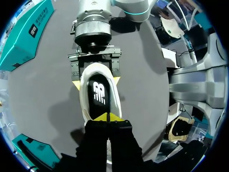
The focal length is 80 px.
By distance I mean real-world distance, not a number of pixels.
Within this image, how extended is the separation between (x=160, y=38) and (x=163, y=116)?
72.04 inches

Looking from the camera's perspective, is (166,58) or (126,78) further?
(166,58)

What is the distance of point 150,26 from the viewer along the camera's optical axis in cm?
30.2

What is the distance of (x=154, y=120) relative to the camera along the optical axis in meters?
0.282

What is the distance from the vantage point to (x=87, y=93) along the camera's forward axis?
0.181 metres

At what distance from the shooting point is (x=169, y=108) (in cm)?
59.2

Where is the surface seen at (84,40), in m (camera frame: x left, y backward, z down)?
(0.044, -0.101, -0.073)

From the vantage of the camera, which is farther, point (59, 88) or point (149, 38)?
point (149, 38)

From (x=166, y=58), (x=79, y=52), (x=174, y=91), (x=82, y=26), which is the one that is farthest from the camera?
(x=166, y=58)

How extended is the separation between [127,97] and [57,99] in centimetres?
24.4

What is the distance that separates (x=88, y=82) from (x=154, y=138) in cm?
43.0

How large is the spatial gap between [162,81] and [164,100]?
0.095 metres

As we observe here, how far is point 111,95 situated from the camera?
0.158m

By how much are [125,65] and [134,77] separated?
0.055m

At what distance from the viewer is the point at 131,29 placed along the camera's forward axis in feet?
0.888

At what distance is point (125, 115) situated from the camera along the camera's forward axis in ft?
0.827

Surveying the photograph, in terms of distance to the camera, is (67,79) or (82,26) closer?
(82,26)

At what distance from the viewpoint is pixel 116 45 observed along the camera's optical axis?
0.829ft

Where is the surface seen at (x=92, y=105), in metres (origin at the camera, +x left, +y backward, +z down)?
(0.050, -0.190, 0.053)

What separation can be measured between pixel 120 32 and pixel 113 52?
17.3 cm

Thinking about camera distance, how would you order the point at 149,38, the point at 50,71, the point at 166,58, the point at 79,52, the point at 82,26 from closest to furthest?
the point at 82,26 → the point at 79,52 → the point at 50,71 → the point at 149,38 → the point at 166,58

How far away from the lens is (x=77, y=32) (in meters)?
0.090

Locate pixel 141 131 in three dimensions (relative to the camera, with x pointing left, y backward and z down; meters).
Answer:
(-0.126, -0.266, 0.196)
